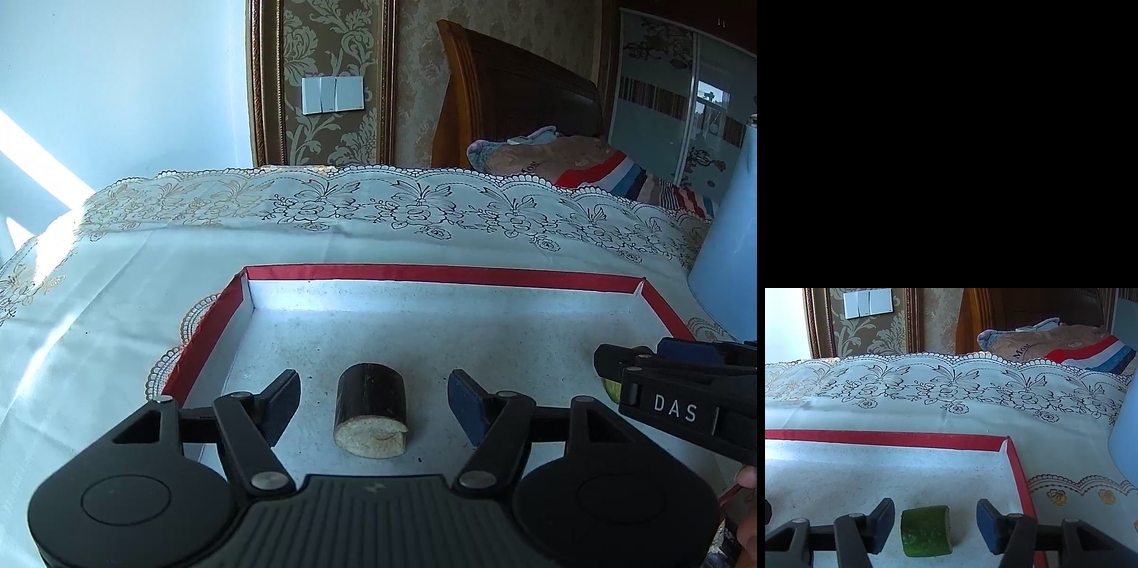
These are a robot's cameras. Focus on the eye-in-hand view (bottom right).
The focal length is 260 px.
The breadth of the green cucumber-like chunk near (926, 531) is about 2.9 cm.
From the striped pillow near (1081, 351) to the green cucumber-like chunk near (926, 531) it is 121.6 cm.
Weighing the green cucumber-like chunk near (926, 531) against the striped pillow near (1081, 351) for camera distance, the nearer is the green cucumber-like chunk.
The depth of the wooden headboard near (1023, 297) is 111.0 cm.
